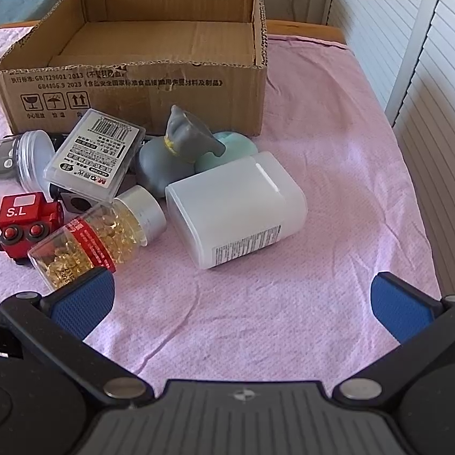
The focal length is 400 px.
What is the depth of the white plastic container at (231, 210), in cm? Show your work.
Actual size ≈ 6.5 cm
Edge pixels: (220, 166), (253, 251)
Apparent size = √((253 − 220)² + (251 − 166)²) = 91 px
Distance = focal length × actual size / apparent size = 400 × 6.5 / 91 = 28.6 cm
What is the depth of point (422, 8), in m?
0.627
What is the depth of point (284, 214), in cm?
27.0
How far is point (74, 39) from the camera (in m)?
0.470
